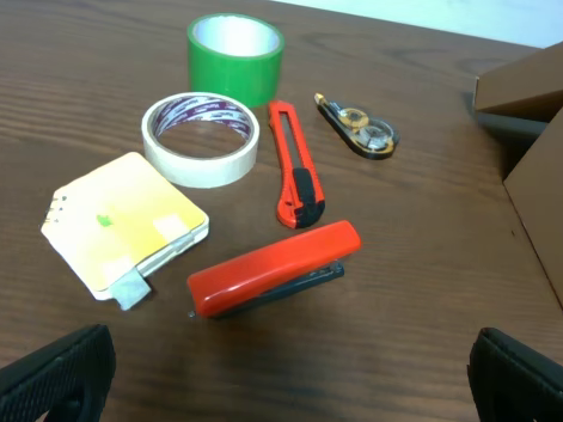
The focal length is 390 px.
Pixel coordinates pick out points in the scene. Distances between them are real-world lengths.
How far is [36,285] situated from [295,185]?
0.179 m

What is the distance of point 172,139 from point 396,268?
20.6cm

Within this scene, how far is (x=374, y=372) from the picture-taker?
0.755 feet

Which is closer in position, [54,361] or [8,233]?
[54,361]

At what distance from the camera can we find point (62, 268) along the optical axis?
23.9cm

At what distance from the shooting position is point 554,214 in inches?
11.26

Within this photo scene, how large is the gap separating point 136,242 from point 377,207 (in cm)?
18.4

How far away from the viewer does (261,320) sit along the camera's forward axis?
0.781 feet

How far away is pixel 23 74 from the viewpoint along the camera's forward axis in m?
0.351

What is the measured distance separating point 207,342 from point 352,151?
0.212m

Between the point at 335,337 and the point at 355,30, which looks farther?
the point at 355,30

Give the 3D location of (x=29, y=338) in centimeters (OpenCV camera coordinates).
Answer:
(-13.5, 6.8, 20.9)

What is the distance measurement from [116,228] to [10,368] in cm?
17.0

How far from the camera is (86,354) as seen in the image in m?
0.088

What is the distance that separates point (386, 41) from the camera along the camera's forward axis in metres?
0.505

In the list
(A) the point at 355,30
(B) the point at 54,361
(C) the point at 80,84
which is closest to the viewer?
(B) the point at 54,361

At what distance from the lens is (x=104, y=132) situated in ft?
1.041

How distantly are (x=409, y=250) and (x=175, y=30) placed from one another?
35.0cm

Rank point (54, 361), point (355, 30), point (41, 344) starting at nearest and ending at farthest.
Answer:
point (54, 361) → point (41, 344) → point (355, 30)

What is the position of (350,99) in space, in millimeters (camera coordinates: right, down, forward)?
(73, -116, 404)

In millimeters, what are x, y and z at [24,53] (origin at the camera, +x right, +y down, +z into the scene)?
(-245, -150, 371)

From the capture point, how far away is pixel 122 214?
0.787 ft

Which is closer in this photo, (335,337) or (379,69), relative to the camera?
(335,337)
